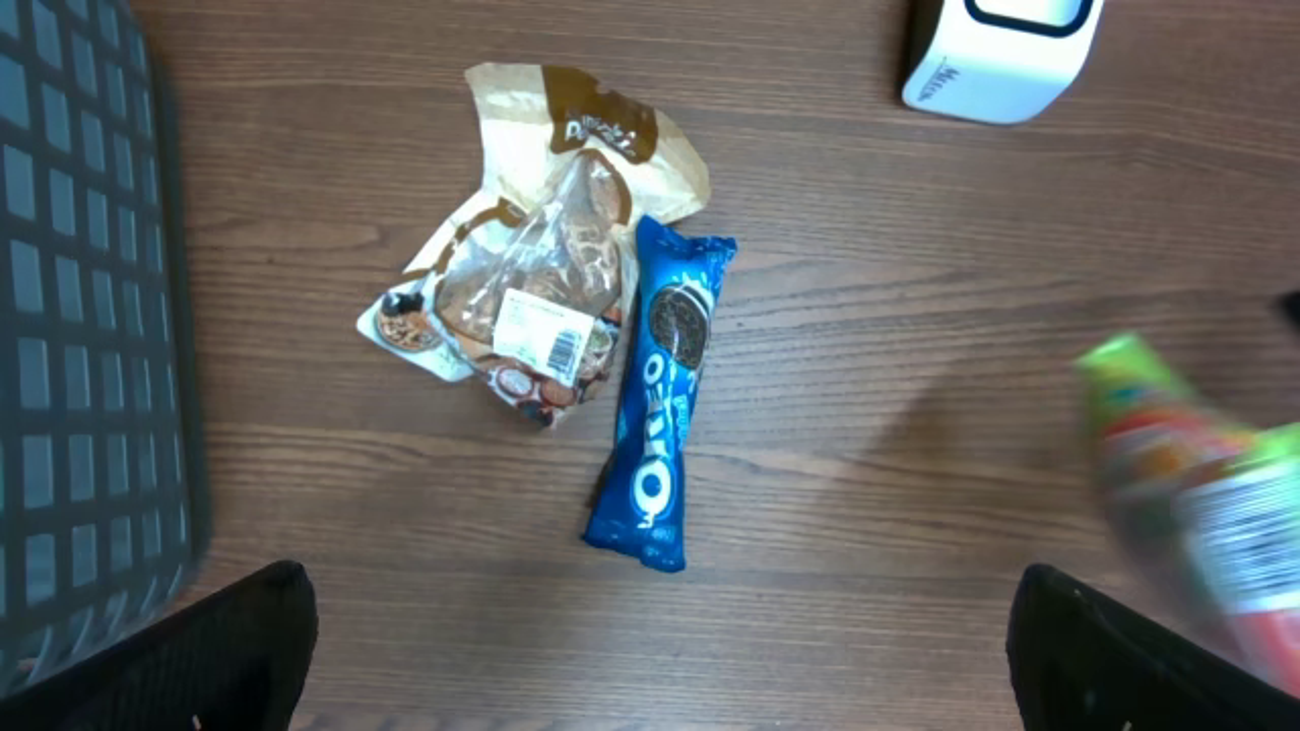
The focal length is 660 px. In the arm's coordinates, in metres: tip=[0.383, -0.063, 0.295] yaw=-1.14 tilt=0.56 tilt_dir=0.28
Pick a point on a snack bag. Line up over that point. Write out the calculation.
Snack bag: at (508, 303)
Going straight down, the gripper lands at: (604, 470)
Offset right in the image ≈ -0.052 m
Offset up in the image ≈ 0.090 m
Image right, in the arm's axes = (cos(yaw), sin(yaw)) = (cos(-1.14), sin(-1.14)) = (0.418, -0.909)
Image up, in the arm's axes = (-sin(yaw), cos(yaw)) = (0.909, 0.418)
Move = offset right × image right + offset up × image up = -0.052 × (0.418, -0.909) + 0.090 × (0.909, 0.418) = (0.060, 0.085) m
Goal = tip + move = (0.383, -0.063) + (0.060, 0.085) = (0.443, 0.022) m
Distance to move = √(0.060² + 0.085²) = 0.104 m
Already lined up (within 0.02 m)? 0.104 ≥ 0.02, so no
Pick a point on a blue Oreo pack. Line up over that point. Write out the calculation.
Blue Oreo pack: at (638, 516)
Going straight down, the gripper lands at: (604, 470)
Offset right in the image ≈ 0.018 m
Offset up in the image ≈ -0.023 m
Image right, in the arm's axes = (cos(yaw), sin(yaw)) = (cos(-1.14), sin(-1.14)) = (0.418, -0.909)
Image up, in the arm's axes = (-sin(yaw), cos(yaw)) = (0.909, 0.418)
Move = offset right × image right + offset up × image up = 0.018 × (0.418, -0.909) + (-0.023) × (0.909, 0.418) = (-0.013, -0.026) m
Goal = tip + move = (0.383, -0.063) + (-0.013, -0.026) = (0.370, -0.089) m
Distance to move = √((-0.013)² + (-0.026)²) = 0.029 m
Already lined up (within 0.02 m)? 0.029 ≥ 0.02, so no
